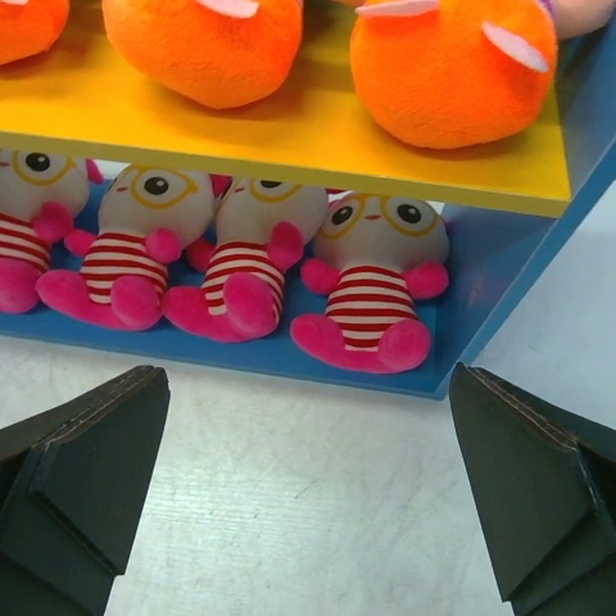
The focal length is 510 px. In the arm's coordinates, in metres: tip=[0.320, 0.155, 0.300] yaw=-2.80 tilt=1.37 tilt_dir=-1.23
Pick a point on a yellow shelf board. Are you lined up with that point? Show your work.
Yellow shelf board: pixel (76, 99)
Where the gripper would land if it went straight down: (305, 507)
Offset right in the image ≈ -0.113 m
Offset up in the image ≈ 0.155 m
Image right, in the arm's axes = (cos(yaw), sin(yaw)) = (cos(-2.80), sin(-2.80)) = (-0.942, -0.335)
Image up, in the arm's axes = (-sin(yaw), cos(yaw)) = (0.335, -0.942)
Move = offset right × image right + offset up × image up = -0.113 × (-0.942, -0.335) + 0.155 × (0.335, -0.942) = (0.158, -0.108) m
New position = tip + move = (0.320, 0.155) + (0.158, -0.108) = (0.478, 0.047) m
Distance to move = √(0.158² + (-0.108)²) = 0.191 m
Lined up (within 0.02 m)? 0.191 ≥ 0.02, so no
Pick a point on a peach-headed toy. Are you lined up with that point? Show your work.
Peach-headed toy: pixel (27, 195)
Where the gripper would land if it went straight down: (305, 507)
Offset right in the image ≈ -0.256 m
Offset up in the image ≈ 0.257 m
Image right, in the arm's axes = (cos(yaw), sin(yaw)) = (cos(-2.80), sin(-2.80)) = (-0.942, -0.335)
Image up, in the arm's axes = (-sin(yaw), cos(yaw)) = (0.335, -0.942)
Move = offset right × image right + offset up × image up = -0.256 × (-0.942, -0.335) + 0.257 × (0.335, -0.942) = (0.327, -0.156) m
New position = tip + move = (0.320, 0.155) + (0.327, -0.156) = (0.647, -0.001) m
Distance to move = √(0.327² + (-0.156)²) = 0.362 m
Lined up (within 0.02 m)? 0.362 ≥ 0.02, so no
